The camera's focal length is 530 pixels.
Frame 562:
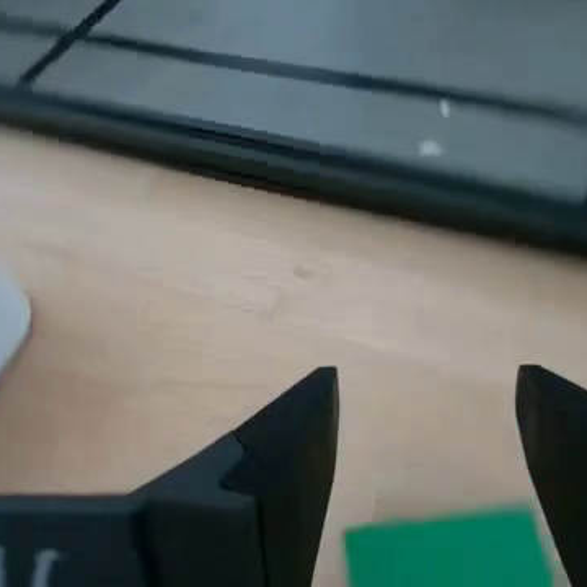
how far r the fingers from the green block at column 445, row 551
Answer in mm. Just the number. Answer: 74
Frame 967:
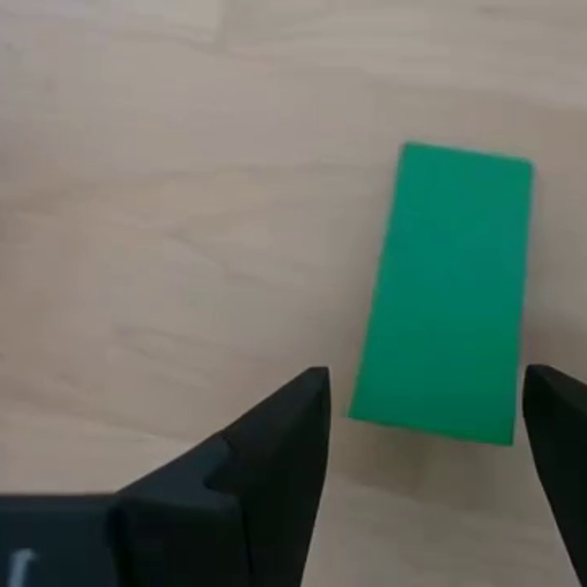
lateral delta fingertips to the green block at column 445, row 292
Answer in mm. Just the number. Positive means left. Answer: -4
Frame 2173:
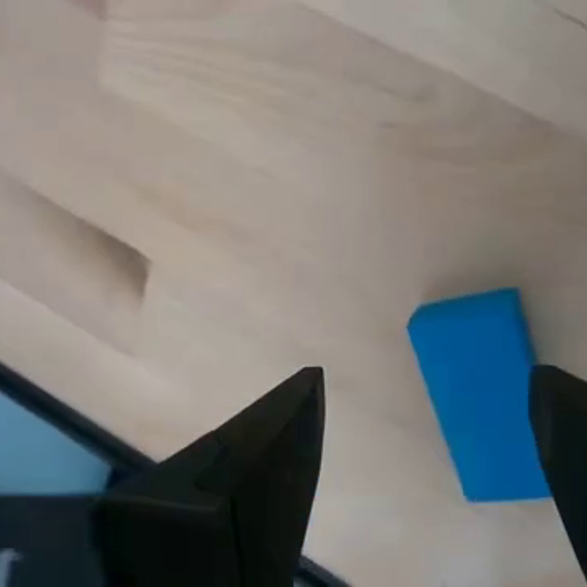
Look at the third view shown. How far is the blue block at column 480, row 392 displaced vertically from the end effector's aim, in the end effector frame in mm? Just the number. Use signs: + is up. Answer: -17
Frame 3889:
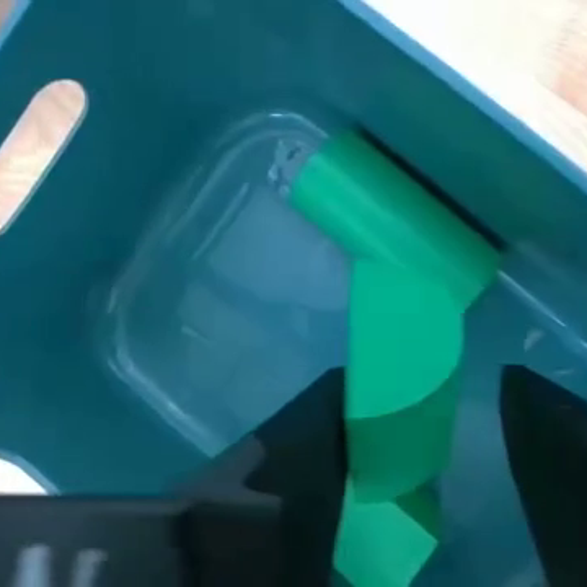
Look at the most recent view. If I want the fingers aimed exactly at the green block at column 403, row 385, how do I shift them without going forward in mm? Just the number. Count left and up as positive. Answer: (6, 14)
